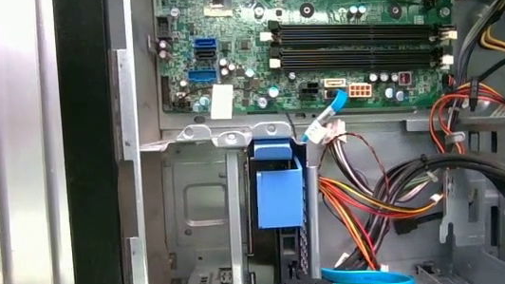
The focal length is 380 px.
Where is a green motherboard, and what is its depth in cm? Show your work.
Pixel: (272, 10)
Opposite edges: (156, 16), (450, 16)
Size in the image = 450 − 156 = 294 px
Physical size ≈ 24.1 cm
Depth = focal length × physical size / size in the image = 380 × 24.1 / 294 = 31.1 cm
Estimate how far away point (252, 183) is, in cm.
17.2
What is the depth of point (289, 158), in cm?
16.7
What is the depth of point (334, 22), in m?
0.309
